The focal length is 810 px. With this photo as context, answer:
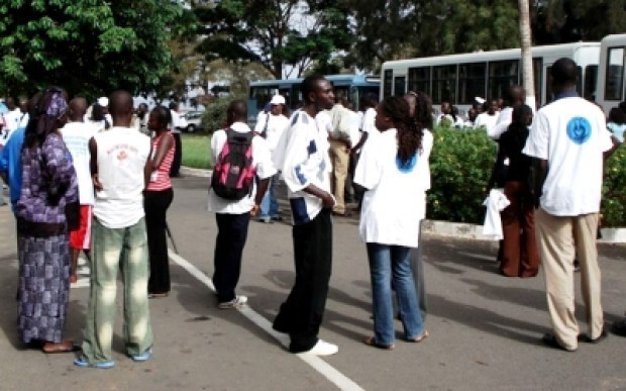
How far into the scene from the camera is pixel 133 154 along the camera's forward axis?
549cm

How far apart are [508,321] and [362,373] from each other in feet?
5.97

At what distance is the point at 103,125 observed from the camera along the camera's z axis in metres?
8.88

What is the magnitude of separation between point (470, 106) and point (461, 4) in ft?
25.1

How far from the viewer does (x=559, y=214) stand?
5664mm

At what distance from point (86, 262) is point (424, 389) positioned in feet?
16.4

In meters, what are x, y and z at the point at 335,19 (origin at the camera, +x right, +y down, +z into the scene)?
(1.16, -8.94, 41.31)

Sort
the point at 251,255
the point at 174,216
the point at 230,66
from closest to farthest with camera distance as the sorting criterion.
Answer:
the point at 251,255, the point at 174,216, the point at 230,66

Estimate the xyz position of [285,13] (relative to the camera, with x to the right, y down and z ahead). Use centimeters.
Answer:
(-147, -959, 4284)

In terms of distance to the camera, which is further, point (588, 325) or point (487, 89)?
point (487, 89)

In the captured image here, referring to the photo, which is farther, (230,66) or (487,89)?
(230,66)

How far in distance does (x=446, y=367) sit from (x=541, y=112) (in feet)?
6.20

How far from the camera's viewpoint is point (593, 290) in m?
5.83

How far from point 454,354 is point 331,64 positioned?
3777 centimetres

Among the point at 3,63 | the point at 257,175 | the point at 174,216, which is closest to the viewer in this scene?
the point at 257,175

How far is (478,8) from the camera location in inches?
1126

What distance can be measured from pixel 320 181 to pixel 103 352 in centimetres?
185

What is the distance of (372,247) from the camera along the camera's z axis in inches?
223

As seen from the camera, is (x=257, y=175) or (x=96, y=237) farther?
(x=257, y=175)

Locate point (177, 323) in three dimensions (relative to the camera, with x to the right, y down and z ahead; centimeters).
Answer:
(-109, 103, 650)

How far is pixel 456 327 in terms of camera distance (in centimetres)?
639

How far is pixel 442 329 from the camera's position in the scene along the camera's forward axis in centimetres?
632

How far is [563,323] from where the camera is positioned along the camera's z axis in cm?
573
